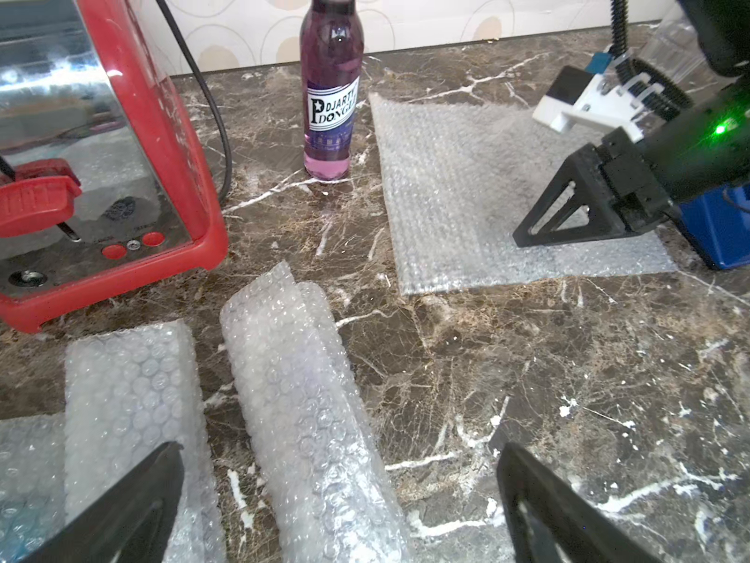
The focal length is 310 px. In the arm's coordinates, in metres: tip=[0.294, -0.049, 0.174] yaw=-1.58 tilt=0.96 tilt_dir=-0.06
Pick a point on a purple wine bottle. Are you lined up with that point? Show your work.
Purple wine bottle: at (333, 28)
Spot straight below the gripper: (329, 459)
Gap right in the image: about -0.002 m
Gap up in the image: about 0.267 m
Image right, in the arm's axes = (cos(yaw), sin(yaw)) = (cos(-1.58), sin(-1.58)) = (-0.009, -1.000)
Image up, in the arm's axes = (-sin(yaw), cos(yaw)) = (1.000, -0.009)
Move = gap right * image right + gap up * image up = -0.002 * (-0.009, -1.000) + 0.267 * (1.000, -0.009) = (0.267, 0.000) m
New position = tip + move = (0.294, -0.049) + (0.267, 0.000) = (0.561, -0.049) m
Distance to move = sqrt(0.267^2 + 0.000^2) = 0.267 m
Lined up (within 0.02 m)? 0.267 >= 0.02, so no
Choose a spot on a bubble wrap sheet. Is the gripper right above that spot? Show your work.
Bubble wrap sheet: at (470, 161)
Spot straight below the gripper: (329, 459)
Gap right in the image: about 0.173 m
Gap up in the image: about 0.303 m
Image right, in the arm's axes = (cos(yaw), sin(yaw)) = (cos(-1.58), sin(-1.58)) = (-0.009, -1.000)
Image up, in the arm's axes = (-sin(yaw), cos(yaw)) = (1.000, -0.009)
Move = gap right * image right + gap up * image up = 0.173 * (-0.009, -1.000) + 0.303 * (1.000, -0.009) = (0.301, -0.176) m
New position = tip + move = (0.294, -0.049) + (0.301, -0.176) = (0.595, -0.225) m
Distance to move = sqrt(0.301^2 + (-0.176)^2) = 0.349 m
Lined up (within 0.02 m)? 0.349 >= 0.02, so no
